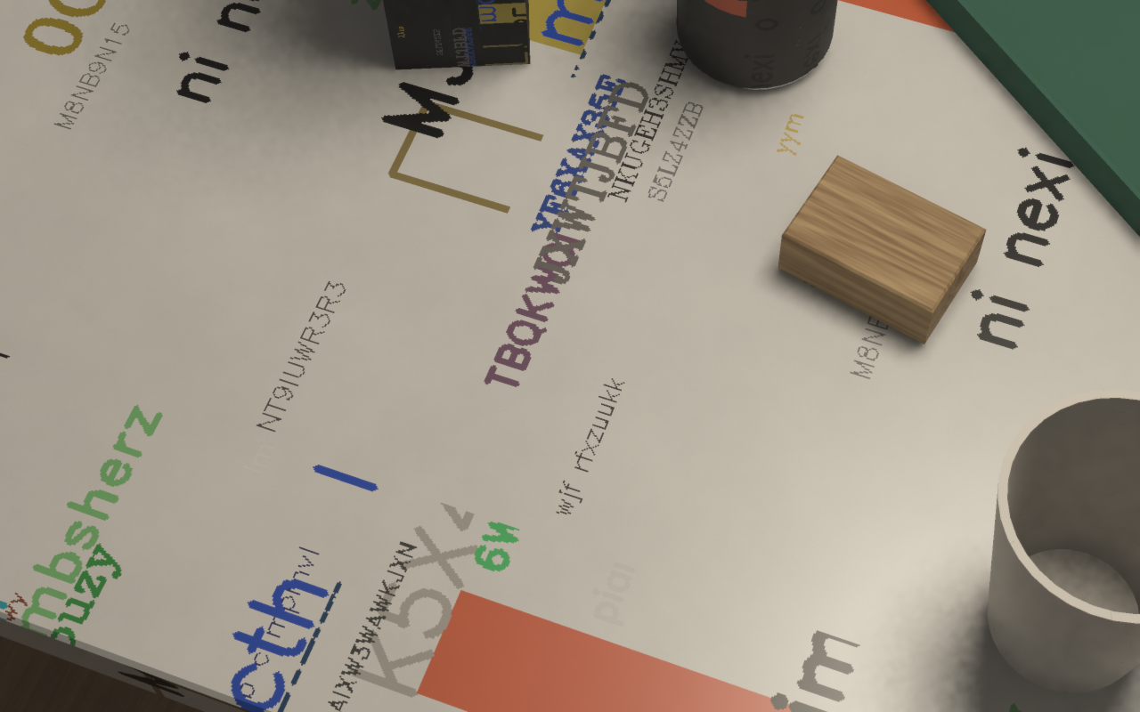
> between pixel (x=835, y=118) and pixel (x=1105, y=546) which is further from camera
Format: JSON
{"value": "pixel (x=835, y=118)"}
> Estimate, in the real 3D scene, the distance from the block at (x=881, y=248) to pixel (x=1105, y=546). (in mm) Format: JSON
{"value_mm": 140}
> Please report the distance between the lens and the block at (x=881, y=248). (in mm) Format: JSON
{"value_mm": 763}
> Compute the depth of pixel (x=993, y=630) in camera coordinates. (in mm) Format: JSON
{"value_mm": 708}
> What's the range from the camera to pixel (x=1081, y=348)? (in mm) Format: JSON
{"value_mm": 770}
